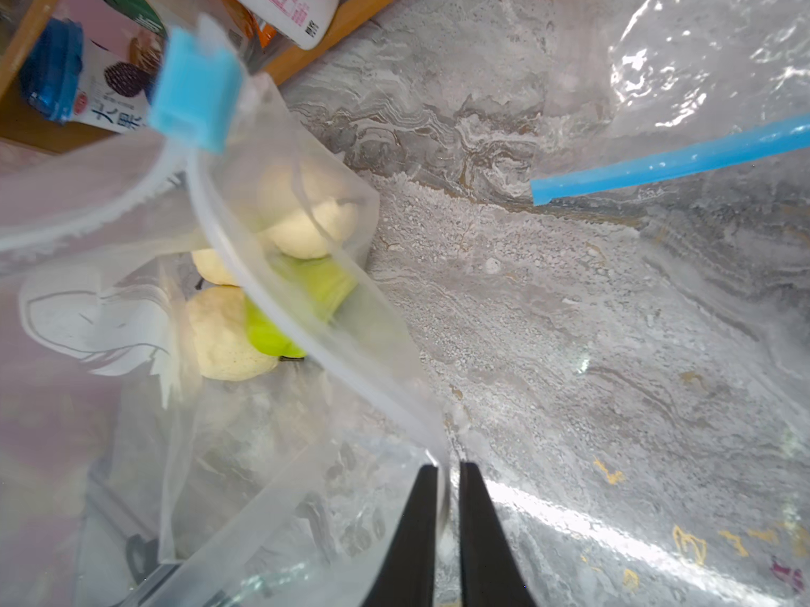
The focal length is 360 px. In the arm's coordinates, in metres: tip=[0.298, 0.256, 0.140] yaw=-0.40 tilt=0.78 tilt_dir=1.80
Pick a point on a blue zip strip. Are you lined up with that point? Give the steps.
Blue zip strip: pixel (796, 136)
Spot straight below the gripper: (559, 406)
Gap right in the image ≈ 0.111 m
Gap up in the image ≈ 0.123 m
Image right, in the arm's axes = (cos(yaw), sin(yaw)) = (cos(-0.40), sin(-0.40)) = (0.921, -0.389)
Image up, in the arm's axes = (-sin(yaw), cos(yaw)) = (0.389, 0.921)
Move = gap right × image right + gap up × image up = 0.111 × (0.921, -0.389) + 0.123 × (0.389, 0.921) = (0.150, 0.070) m
Goal = tip + move = (0.298, 0.256) + (0.150, 0.070) = (0.448, 0.326) m
Distance to move = √(0.150² + 0.070²) = 0.166 m
Lined up (within 0.02 m)? 0.166 ≥ 0.02, so no
